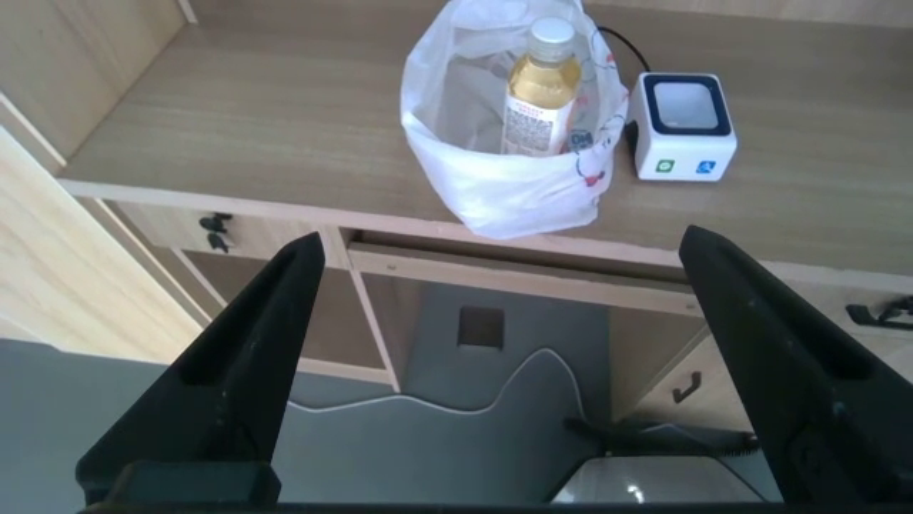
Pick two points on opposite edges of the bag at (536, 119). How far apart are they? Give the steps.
Actual size ≈ 22.1 cm
Edge pixels: (401, 119), (624, 119)
Size in the image = 624 − 401 = 223 px
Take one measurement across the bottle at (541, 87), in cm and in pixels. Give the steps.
Actual size ≈ 6.1 cm
Edge pixels: (508, 80), (575, 95)
Size in the image = √((575 − 508)² + (95 − 80)²) = 69 px
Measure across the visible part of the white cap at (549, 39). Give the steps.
Actual size ≈ 3.4 cm
Edge pixels: (529, 39), (572, 39)
Size in the image = 572 − 529 = 43 px
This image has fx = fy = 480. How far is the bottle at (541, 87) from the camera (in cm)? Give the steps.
Distance from the camera = focal length × actual size / size in the image = 480 × 6.1 / 69 = 42.4 cm
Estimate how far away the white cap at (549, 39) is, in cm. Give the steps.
Distance from the camera = focal length × actual size / size in the image = 480 × 3.4 / 43 = 38.0 cm
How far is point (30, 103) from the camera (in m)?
0.50
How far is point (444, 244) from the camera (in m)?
0.60
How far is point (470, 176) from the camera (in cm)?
40.8
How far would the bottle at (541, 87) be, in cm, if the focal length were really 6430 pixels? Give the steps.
Distance from the camera = focal length × actual size / size in the image = 6430 × 6.1 / 69 = 568.4 cm
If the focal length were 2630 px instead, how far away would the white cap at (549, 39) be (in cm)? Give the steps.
Distance from the camera = focal length × actual size / size in the image = 2630 × 3.4 / 43 = 208.0 cm
